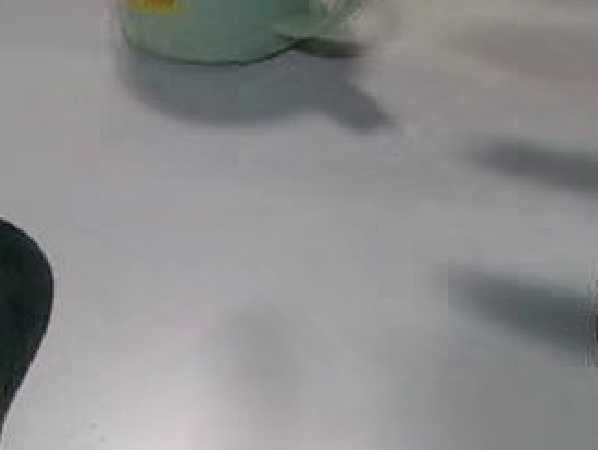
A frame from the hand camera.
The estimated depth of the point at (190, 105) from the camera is 304 mm.
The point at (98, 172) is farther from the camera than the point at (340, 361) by 50 mm.
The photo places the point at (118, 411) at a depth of 215 mm.
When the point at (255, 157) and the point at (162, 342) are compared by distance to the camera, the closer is the point at (162, 342).
